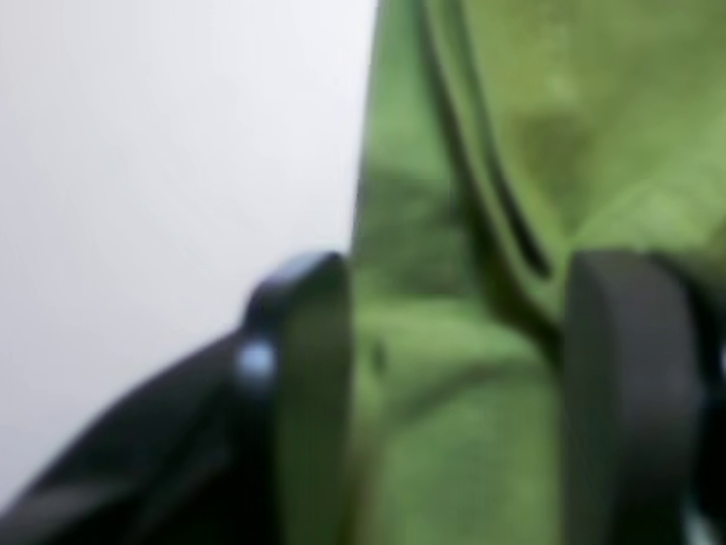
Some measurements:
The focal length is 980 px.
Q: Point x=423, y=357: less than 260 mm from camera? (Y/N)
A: Y.
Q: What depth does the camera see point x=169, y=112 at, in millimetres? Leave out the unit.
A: 160
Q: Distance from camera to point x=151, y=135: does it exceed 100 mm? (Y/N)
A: Y.
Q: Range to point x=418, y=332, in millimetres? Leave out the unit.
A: 129
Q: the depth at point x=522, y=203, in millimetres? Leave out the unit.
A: 125
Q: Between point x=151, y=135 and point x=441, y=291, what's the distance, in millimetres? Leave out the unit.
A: 57
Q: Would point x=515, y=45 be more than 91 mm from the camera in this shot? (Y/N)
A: Y.
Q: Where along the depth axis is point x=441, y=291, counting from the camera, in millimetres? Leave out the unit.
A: 131
